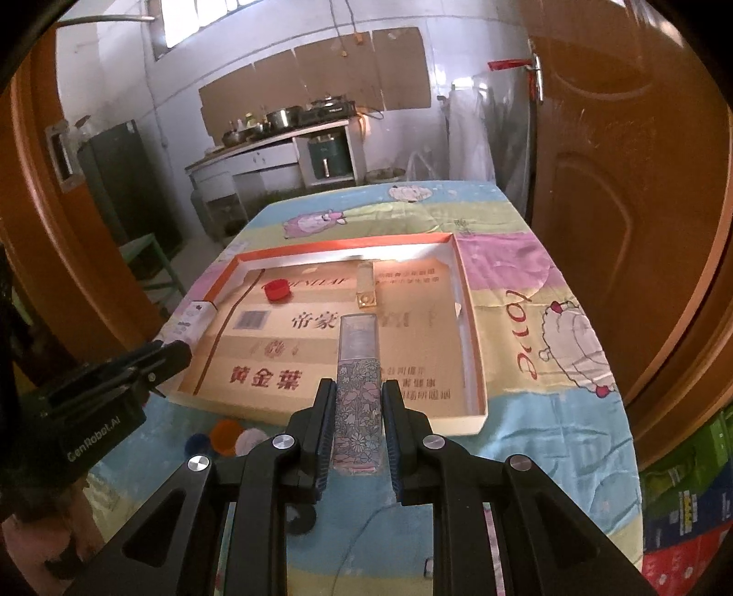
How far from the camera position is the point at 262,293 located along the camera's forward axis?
33.8cm

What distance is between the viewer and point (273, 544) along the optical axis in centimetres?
3.9

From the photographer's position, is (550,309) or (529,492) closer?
(529,492)

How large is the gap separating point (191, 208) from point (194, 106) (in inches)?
40.12

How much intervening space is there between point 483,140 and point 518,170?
0.240m

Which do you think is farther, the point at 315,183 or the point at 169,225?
the point at 169,225

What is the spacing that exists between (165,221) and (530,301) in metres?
2.997

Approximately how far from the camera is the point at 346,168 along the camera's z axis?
62.65 inches

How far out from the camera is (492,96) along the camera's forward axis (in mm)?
1315

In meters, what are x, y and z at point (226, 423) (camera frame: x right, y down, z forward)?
(-0.113, 0.092, 0.204)

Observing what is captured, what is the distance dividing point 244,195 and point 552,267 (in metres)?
1.959

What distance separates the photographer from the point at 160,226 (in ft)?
6.990

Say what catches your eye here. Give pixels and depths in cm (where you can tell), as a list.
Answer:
- black ring (300, 521)
- white carton (193, 319): 17.5 cm
- floral box (358, 390): 11.6 cm

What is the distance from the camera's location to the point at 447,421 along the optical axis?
0.160 metres

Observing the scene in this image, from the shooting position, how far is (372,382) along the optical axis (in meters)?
0.118

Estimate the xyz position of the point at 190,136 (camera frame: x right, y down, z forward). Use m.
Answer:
(-1.507, -1.567, 1.792)

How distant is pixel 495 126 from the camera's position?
1.186 m
